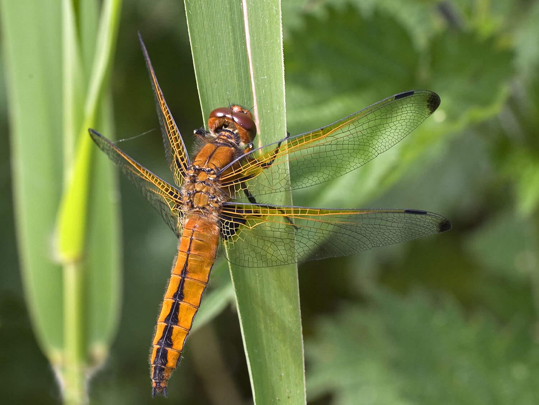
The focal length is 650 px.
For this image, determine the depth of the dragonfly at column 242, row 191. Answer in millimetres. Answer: 98 mm.
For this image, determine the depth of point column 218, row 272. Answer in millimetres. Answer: 97 mm.
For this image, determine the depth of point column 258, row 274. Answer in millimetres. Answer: 87 mm.
